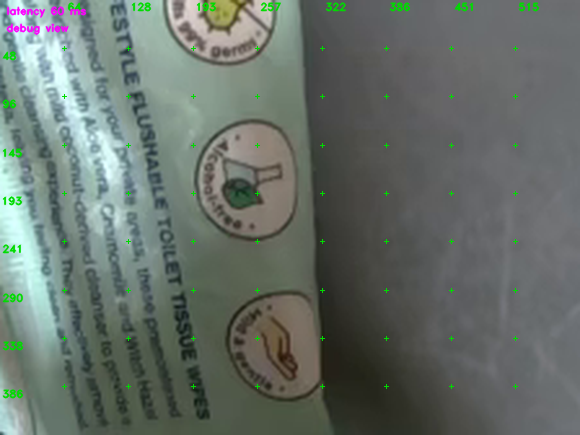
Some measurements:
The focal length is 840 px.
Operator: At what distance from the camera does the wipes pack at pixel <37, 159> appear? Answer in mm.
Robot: 95
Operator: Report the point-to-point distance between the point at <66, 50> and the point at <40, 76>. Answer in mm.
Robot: 4
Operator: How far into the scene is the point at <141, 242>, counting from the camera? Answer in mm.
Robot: 97
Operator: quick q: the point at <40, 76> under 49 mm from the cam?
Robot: No
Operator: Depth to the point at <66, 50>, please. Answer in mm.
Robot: 92
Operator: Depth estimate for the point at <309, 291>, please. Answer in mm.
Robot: 103
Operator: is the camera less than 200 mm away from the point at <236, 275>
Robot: Yes
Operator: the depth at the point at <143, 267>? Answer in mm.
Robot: 98
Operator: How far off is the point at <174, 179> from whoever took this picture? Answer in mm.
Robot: 96
